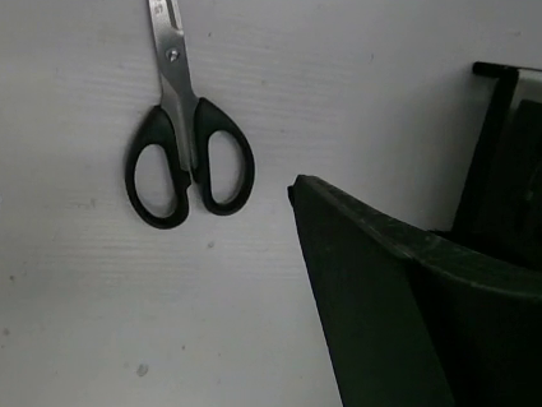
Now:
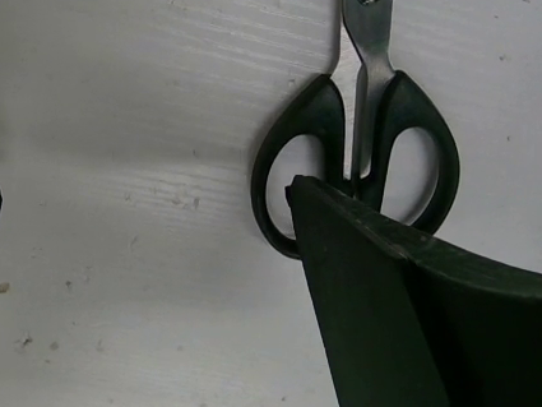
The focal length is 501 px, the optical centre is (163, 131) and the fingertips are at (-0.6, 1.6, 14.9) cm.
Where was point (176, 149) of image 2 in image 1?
[73, 167]
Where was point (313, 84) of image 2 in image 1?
[151, 113]
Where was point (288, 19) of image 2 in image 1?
[129, 75]
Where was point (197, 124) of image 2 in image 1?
[84, 148]
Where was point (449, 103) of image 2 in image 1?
[237, 114]
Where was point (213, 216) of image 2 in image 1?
[106, 210]
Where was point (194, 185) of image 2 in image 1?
[89, 191]
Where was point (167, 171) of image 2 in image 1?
[70, 183]
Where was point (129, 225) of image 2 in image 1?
[50, 225]
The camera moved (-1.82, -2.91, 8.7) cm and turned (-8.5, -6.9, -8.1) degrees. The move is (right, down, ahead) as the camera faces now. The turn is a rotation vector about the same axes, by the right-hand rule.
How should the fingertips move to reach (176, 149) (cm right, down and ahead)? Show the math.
Same point in image 1: (73, 167)
Lens distortion: small
Without the rotation = (73, 167) rotated by (8.5, 6.9, 8.1) degrees = (135, 84)
Shift in y = 84 − 149 = -65 px
Pixels from centre = 84 − 131 = -47 px
Depth = (focal length × move down − pixels from centre × move ahead) ÷ shift = (501 × (-2.91) − (-47) × 8.7) ÷ (-65) = (-1457.91 − (-408.9)) ÷ (-65) = -1049.01 ÷ (-65) = 16.1 cm
Right of the camera = (x − centre x) × depth ÷ focal length = (176 − 163) × 16.1 ÷ 501 = 0.4 cm
Down from the camera = (y − centre y) × depth ÷ focal length = (149 − 131) × 16.1 ÷ 501 = 0.6 cm
From the fingertips = (right, down, depth) − fingertips = (0.4, 0.6, 16.1) − (-0.6, 1.6, 14.9) = (1.0, -1.0, 1.2) cm
Is that point where the fingertips would close? no
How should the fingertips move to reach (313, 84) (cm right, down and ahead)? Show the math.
Same point in image 1: (151, 113)
Lens distortion: small
Without the rotation = (151, 113) rotated by (8.5, 6.9, 8.1) degrees = (220, 40)
Shift in x = 220 − 313 = -93 px
Pixels from centre = 220 − 163 = 57 px
Depth = (focal length × move right − pixels from centre × move ahead) ÷ shift = (501 × (-1.82) − 57 × 8.7) ÷ (-93) = (-911.82 − 495.9) ÷ (-93) = -1407.72 ÷ (-93) = 15.1 cm
Right of the camera = (x − centre x) × depth ÷ focal length = (313 − 163) × 15.1 ÷ 501 = 4.5 cm
Down from the camera = (y − centre y) × depth ÷ focal length = (84 − 131) × 15.1 ÷ 501 = -1.4 cm
From the fingertips = (right, down, depth) − fingertips = (4.5, -1.4, 15.1) − (-0.6, 1.6, 14.9) = (5.1, -3.0, 0.2) cm
Is that point where the fingertips would close? no
